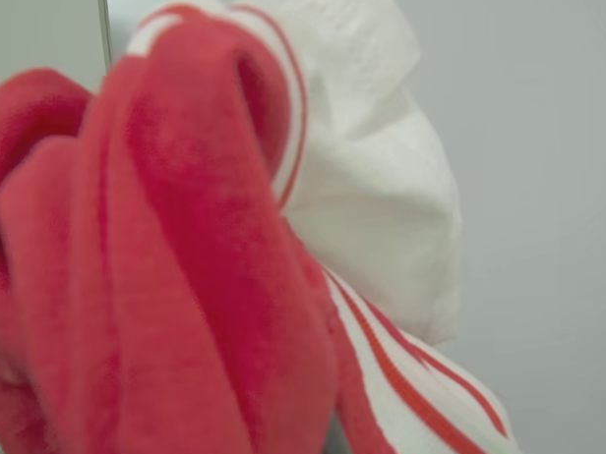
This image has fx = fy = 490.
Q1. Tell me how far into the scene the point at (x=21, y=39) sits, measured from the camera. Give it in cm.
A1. About 68 centimeters.

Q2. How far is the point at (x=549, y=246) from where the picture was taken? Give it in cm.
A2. Estimated at 60 centimeters.

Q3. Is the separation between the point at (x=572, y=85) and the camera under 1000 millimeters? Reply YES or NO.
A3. YES

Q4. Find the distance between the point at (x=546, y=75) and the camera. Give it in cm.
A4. I'd say 57 centimeters.

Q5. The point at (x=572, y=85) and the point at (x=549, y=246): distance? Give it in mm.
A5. Just about 181 millimeters.

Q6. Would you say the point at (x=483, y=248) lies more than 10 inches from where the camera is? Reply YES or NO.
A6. YES

